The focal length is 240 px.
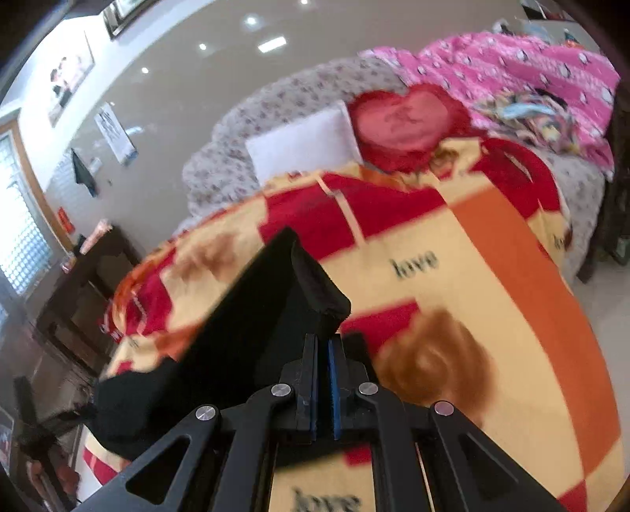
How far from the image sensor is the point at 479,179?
268mm

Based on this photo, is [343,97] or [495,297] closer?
[495,297]

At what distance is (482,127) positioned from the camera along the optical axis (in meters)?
0.513

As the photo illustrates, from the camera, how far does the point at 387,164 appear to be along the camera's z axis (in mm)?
719

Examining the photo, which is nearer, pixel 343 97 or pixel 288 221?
pixel 288 221

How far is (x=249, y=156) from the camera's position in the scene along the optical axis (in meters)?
0.883

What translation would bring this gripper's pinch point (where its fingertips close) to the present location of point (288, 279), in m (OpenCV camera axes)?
(-0.018, -0.037, 0.016)

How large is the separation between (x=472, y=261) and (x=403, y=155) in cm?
59.3

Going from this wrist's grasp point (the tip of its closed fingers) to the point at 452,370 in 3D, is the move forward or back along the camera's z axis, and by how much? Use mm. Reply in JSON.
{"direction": "forward", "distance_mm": 43}

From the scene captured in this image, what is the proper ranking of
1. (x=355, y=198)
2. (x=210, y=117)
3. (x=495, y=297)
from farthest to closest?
(x=210, y=117) → (x=355, y=198) → (x=495, y=297)

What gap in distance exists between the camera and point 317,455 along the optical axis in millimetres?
165

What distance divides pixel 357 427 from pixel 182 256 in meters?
0.565

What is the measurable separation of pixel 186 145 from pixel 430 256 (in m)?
1.390

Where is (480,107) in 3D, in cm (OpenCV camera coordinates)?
(58.2, -61.0, 54.7)

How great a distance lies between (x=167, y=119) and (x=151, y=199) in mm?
559

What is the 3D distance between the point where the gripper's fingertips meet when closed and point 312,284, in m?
0.034

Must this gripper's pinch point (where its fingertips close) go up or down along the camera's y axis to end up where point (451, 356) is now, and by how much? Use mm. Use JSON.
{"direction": "down", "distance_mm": 31}

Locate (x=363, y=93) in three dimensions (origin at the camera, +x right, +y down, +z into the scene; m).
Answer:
(0.177, -0.710, 0.715)

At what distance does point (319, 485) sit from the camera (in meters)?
0.144

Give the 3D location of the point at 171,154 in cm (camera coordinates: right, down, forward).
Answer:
(-85.8, -73.5, 110.6)

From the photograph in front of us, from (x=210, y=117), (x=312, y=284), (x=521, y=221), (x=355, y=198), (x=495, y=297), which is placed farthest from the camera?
(x=210, y=117)

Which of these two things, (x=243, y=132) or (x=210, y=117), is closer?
(x=243, y=132)

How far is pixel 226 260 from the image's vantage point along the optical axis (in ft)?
1.257

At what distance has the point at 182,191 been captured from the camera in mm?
1256

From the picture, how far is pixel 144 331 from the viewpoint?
43.4 cm

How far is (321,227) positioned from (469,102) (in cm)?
85.9

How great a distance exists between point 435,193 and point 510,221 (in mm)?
111
